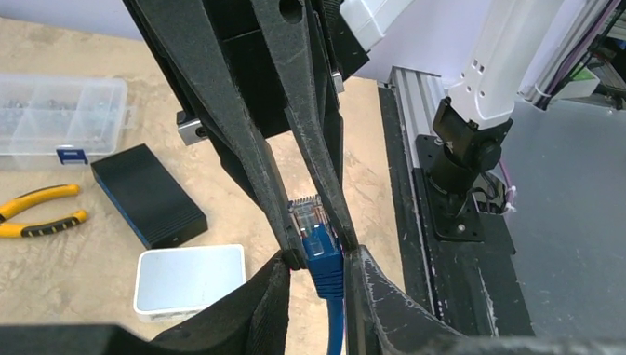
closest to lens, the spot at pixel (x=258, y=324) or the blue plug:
spot at pixel (x=258, y=324)
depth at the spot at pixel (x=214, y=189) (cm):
52
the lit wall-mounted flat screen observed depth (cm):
no lit wall-mounted flat screen visible
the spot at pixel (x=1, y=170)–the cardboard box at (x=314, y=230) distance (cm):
no cardboard box in view
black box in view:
true
